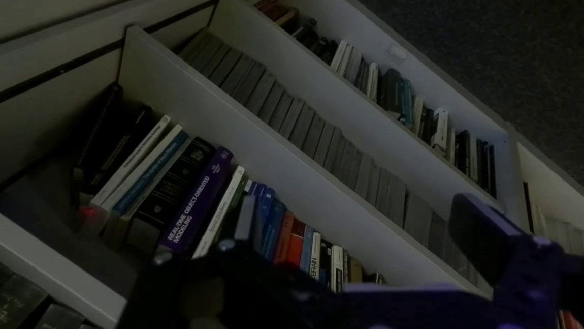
### depth check: the surface at [552, 33] vs the surface at [137, 96], which is farther
The surface at [552, 33]

### Tell me the distance from the camera to the surface at [163, 3].
72.5 centimeters

### Relative to the camera, is the surface at [433, 240] farther off than the surface at [73, 323]? Yes or no?
Yes

### camera to the surface at [12, 195] distance pls
62.8 centimeters

### If I'm looking through this camera, how far away is the surface at [165, 186]?
63.8 centimeters

### distance from the surface at [433, 240] to the surface at [552, 33]?
72.7 centimeters

